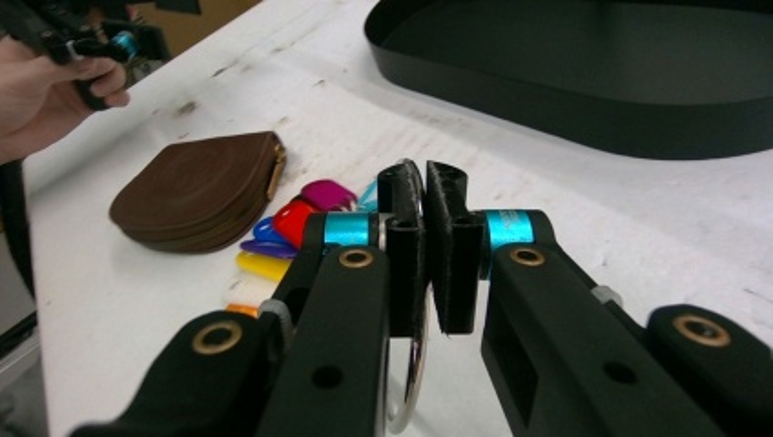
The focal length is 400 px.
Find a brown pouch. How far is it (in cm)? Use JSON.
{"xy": [195, 192], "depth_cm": 23.8}
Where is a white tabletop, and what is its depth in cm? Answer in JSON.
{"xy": [582, 192], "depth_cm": 17.9}
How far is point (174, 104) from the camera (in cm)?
41.5
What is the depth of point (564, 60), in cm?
24.4
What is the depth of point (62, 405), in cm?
19.9
